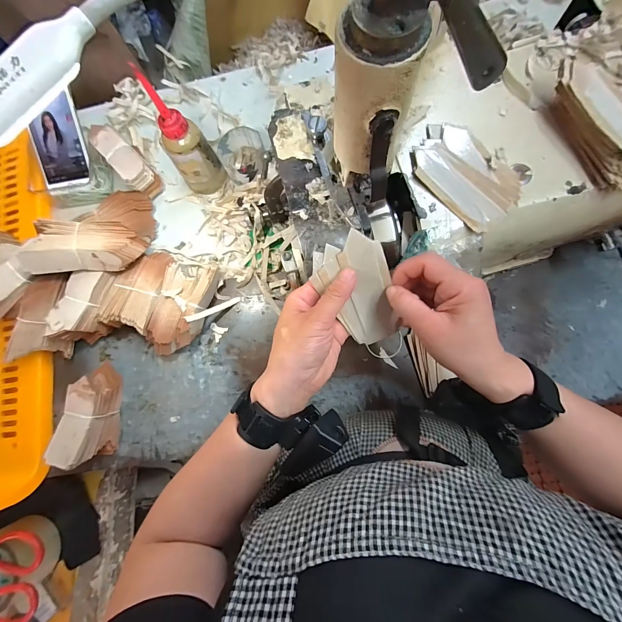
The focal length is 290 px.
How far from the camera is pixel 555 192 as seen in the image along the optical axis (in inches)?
11.66

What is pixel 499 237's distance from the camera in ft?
1.025

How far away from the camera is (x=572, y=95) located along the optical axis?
277 millimetres

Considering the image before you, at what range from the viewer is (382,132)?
180 millimetres

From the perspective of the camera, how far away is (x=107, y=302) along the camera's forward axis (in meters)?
0.406

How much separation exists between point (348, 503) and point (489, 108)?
1.318 feet

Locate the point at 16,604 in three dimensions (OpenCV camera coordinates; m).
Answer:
(-0.453, 0.451, 0.444)

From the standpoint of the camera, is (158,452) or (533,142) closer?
(533,142)

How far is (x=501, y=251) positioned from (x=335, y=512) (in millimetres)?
322

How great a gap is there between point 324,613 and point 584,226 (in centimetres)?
43.6

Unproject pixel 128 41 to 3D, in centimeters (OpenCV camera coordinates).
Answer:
(-75.0, -110.9, 118.8)

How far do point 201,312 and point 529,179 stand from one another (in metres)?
0.418

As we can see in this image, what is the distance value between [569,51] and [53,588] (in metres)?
0.990

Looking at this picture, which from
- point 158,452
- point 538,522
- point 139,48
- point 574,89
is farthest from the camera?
point 139,48

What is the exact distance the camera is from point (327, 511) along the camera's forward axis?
0.590 feet

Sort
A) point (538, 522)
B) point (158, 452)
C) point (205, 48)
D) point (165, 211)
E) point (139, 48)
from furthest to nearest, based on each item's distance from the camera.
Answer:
point (139, 48)
point (205, 48)
point (165, 211)
point (158, 452)
point (538, 522)

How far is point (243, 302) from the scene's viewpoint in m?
0.439

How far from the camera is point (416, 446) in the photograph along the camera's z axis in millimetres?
263

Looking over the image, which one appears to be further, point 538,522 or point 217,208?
point 217,208

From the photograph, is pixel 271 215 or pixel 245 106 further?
pixel 245 106

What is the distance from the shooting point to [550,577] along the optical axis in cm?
14.3

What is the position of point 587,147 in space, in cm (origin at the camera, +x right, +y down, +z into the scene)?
(27.2, -16.1, 28.5)

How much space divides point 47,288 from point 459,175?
1.728 ft
